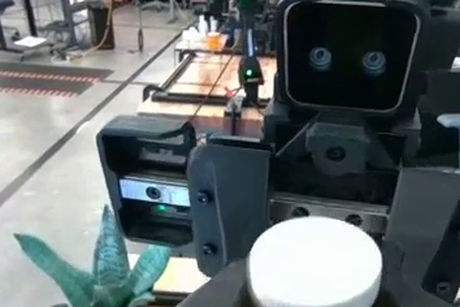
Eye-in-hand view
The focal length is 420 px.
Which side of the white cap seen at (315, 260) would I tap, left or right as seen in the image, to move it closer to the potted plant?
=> Right.
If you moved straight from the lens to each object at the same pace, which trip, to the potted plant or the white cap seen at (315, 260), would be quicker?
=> The white cap.
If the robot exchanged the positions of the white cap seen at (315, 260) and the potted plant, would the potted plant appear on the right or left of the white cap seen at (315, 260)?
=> Right.
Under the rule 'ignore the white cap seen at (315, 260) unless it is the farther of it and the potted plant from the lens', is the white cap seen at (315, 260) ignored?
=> Yes.
